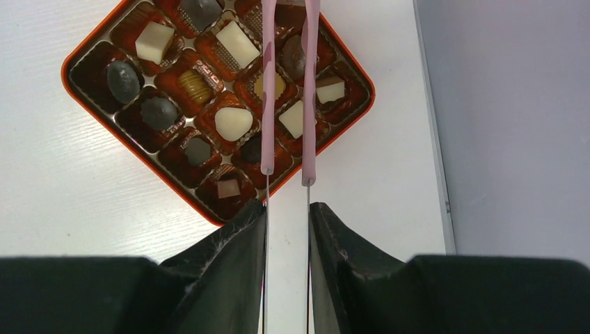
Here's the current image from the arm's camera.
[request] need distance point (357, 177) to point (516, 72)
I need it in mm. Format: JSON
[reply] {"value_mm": 167}
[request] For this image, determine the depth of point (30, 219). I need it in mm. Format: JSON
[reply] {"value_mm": 296}
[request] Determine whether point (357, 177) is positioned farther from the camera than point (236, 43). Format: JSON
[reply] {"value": true}
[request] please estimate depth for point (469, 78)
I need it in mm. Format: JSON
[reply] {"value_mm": 295}
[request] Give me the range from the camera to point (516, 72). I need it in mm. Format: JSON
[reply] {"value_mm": 241}
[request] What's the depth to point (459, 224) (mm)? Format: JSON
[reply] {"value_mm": 399}
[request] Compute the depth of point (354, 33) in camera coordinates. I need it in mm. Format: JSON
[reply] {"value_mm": 290}
